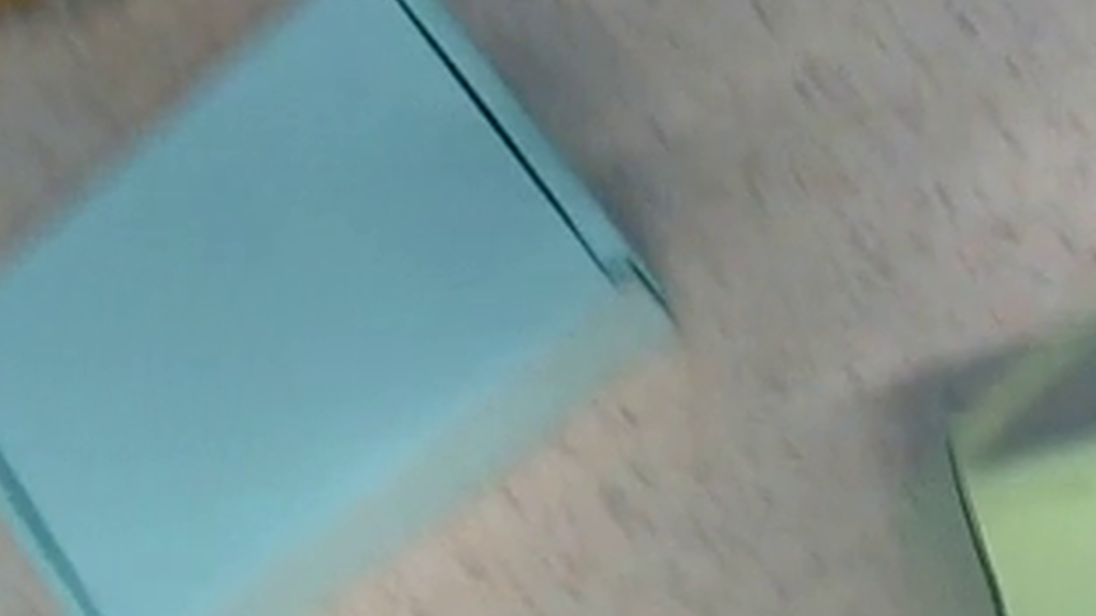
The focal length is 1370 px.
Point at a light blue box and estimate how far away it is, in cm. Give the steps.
Pixel: (344, 285)
Opposite edges: (17, 534), (536, 129)
Size in pixels = √((536 - 17)² + (534 - 129)²) = 658 px
Actual size ≈ 15.4 cm
Distance from the camera = focal length · actual size / size in pixels = 1370 · 15.4 / 658 = 32.1 cm
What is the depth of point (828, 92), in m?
0.325
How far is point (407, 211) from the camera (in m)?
0.303
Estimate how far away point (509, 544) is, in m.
0.334
